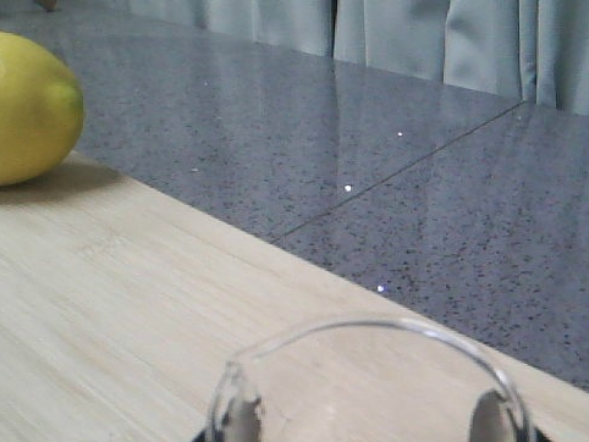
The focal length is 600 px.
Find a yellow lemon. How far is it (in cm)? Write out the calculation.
Location: (20, 108)
Endpoints: (30, 40), (30, 178)
Size in pixels = 178 - 40 = 138 px
Real size ≈ 5.9 cm
Distance from the camera = focal length · real size / size in pixels = 600 · 5.9 / 138 = 25.7 cm
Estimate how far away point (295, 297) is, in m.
0.217
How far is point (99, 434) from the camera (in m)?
0.161
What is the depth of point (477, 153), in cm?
39.7
